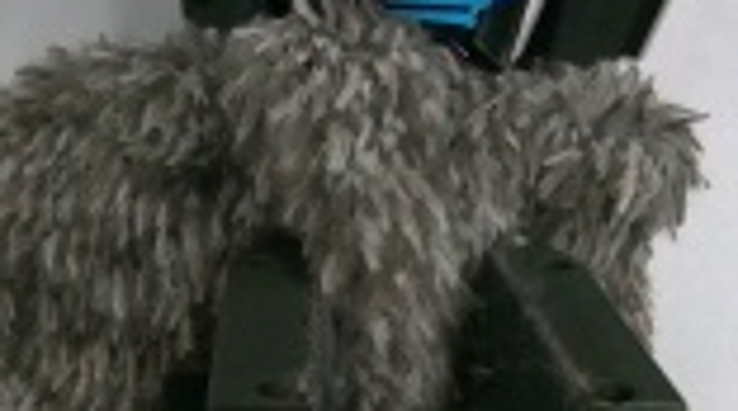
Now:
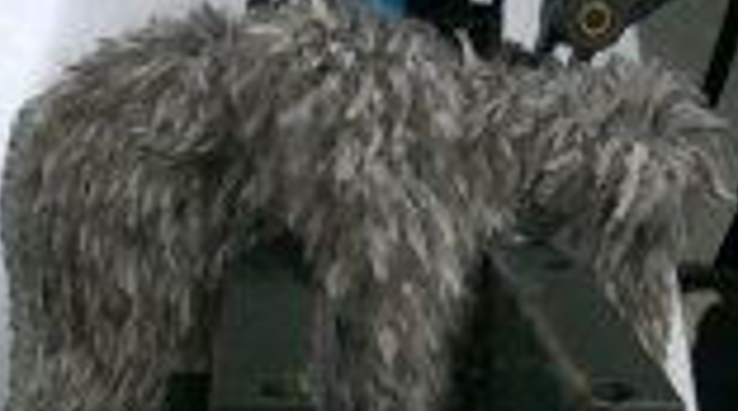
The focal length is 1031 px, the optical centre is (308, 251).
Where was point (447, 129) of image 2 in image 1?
moved
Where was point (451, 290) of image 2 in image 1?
moved
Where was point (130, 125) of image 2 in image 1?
moved
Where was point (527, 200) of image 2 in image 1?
moved
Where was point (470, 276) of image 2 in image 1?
moved
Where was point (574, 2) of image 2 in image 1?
moved
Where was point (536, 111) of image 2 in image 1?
moved
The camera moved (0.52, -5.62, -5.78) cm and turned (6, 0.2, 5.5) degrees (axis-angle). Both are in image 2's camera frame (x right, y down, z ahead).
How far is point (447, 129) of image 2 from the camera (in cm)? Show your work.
Match in image 1: it moved, so can't triangulate
Depth by eye: about 10.1 cm
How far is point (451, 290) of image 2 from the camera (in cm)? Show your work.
Match in image 1: it moved, so can't triangulate
Depth by eye: about 9.8 cm
